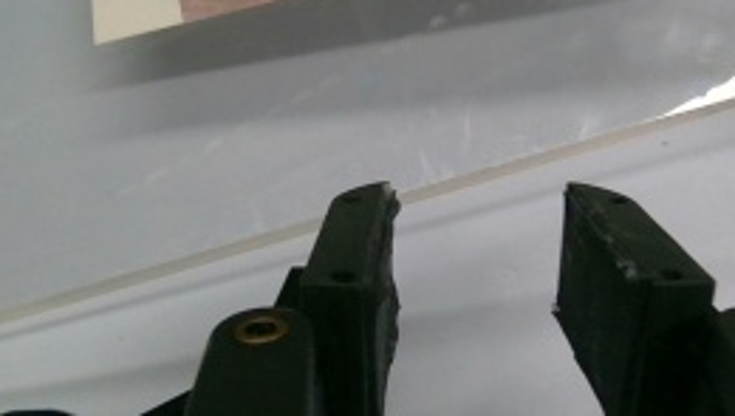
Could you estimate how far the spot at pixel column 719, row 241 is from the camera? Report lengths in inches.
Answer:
6.7 in
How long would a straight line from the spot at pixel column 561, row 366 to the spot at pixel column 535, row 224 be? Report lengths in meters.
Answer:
0.042 m
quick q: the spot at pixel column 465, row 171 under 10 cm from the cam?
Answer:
no
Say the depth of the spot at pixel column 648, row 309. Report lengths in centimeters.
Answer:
7.3 cm
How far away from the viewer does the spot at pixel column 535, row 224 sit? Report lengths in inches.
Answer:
6.7 in
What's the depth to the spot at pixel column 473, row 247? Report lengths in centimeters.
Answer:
16.5 cm
